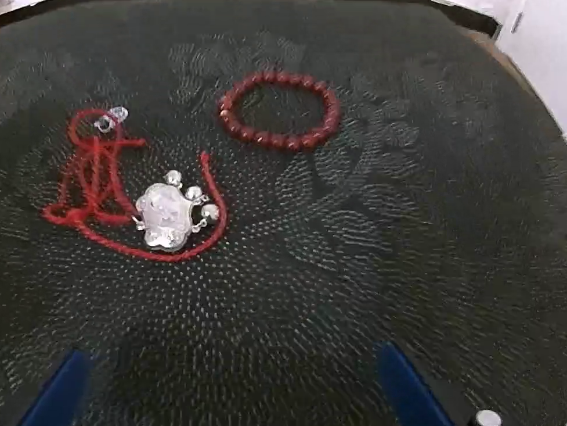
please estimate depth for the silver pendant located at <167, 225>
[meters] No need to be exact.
Depth: 0.14 meters.
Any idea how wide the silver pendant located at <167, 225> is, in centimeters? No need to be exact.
Roughly 3 centimeters.
